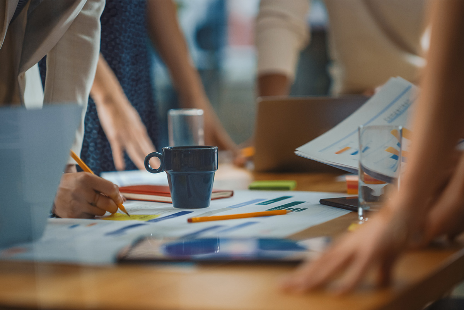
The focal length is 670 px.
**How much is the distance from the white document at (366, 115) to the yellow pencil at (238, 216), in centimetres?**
The actual distance between the white document at (366, 115) and the yellow pencil at (238, 216) is close to 42.2 cm.

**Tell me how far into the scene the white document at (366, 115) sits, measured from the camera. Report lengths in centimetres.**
In camera coordinates, the white document at (366, 115) has a depth of 124.9 cm.

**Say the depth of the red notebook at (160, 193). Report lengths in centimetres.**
Measured from the camera, the red notebook at (160, 193) is 112.0 cm away.

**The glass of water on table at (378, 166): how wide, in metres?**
The real width of the glass of water on table at (378, 166) is roughly 0.059 m.

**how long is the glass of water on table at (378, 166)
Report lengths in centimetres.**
Tip to tip, the glass of water on table at (378, 166) measures about 13.8 cm.

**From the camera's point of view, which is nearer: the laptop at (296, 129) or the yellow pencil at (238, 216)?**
When the laptop at (296, 129) and the yellow pencil at (238, 216) are compared by distance to the camera, the closer is the yellow pencil.

